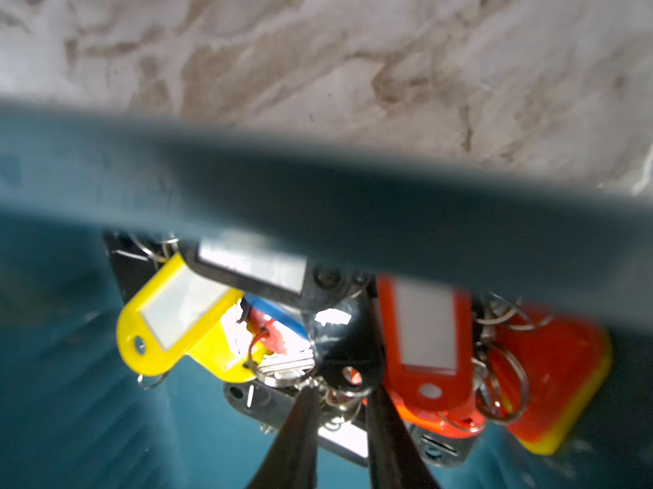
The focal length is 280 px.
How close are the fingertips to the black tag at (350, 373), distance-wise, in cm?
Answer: 2.2 cm
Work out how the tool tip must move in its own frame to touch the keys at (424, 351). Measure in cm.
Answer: 2.0 cm right, then 3.2 cm up, then 1.0 cm back
